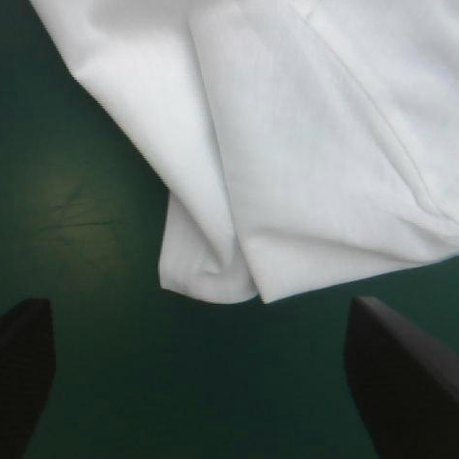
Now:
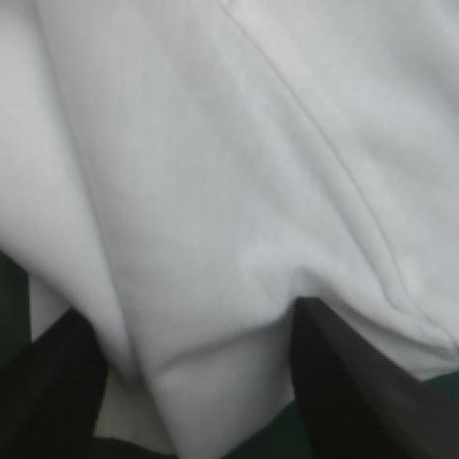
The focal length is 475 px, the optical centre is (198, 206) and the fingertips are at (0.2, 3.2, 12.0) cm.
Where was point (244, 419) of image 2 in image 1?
[304, 277]
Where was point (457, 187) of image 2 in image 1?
out of view
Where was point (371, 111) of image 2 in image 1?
[400, 79]
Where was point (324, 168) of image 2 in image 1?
[368, 116]
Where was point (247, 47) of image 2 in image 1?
[318, 40]
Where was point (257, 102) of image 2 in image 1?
[324, 76]
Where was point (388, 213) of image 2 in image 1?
[414, 145]
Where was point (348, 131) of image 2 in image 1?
[385, 92]
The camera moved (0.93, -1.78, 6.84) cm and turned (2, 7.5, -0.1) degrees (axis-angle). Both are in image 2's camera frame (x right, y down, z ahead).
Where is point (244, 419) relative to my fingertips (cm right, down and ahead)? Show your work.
In image 1: (304, 277)
Lens distortion: small
With the camera's turn undone = (304, 277) rotated by (-2, -7.5, 0.1) degrees = (241, 293)
Disparity in y = 293 - 419 = -126 px
Pixels from centre = 293 - 206 = 87 px
Depth = (focal length × move down - pixels from centre × move ahead) / disparity = (475 × (-1.78) - 87 × 6.84) / (-126) = (-845.5 - 595.08) / (-126) = -1440.58 / (-126) = 11.4 cm
Right of the camera = (x - centre x) × depth / focal length = (244 - 198) × 11.4 / 475 = 1.1 cm
Down from the camera = (y - centre y) × depth / focal length = (419 - 206) × 11.4 / 475 = 5.1 cm
From the fingertips = (right, down, depth) - fingertips = (1.1, 5.1, 11.4) - (0.2, 3.2, 12.0) = (0.9, 1.9, -0.6) cm
Between the fingers? maybe
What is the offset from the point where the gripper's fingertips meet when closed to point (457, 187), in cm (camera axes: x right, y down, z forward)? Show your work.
In image 1: out of view, so can't triangulate
Depth ≈ 11.9 cm
Right of the camera = (x - centre x) × depth / focal length = (457 - 198) × 11.9 / 475 = 6.5 cm
Down from the camera = (y - centre y) × depth / focal length = (187 - 206) × 11.9 / 475 = -0.5 cm
From the fingertips = (right, down, depth) - fingertips = (6.5, -0.5, 11.9) - (0.2, 3.2, 12.0) = (6.3, -3.7, -0.1) cm
Between the fingers? no
